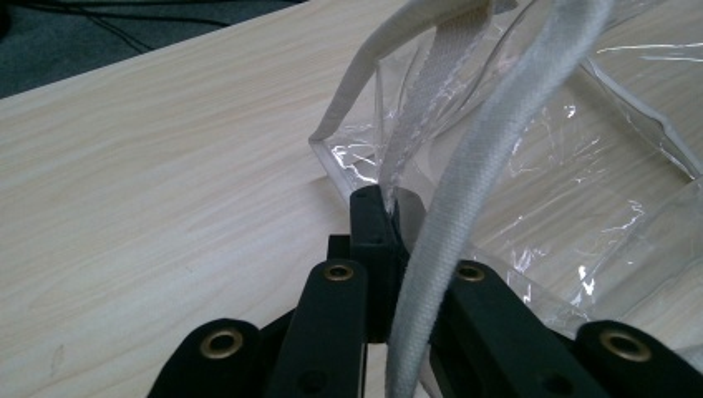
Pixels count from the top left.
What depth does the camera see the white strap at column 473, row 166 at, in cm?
6.7 cm
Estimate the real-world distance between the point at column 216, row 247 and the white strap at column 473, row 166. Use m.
0.211 m
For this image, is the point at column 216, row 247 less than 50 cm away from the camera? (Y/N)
Y
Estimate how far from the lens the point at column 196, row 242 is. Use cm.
24.2 cm
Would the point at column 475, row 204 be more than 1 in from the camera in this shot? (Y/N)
Y
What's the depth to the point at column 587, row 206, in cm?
26.5 cm
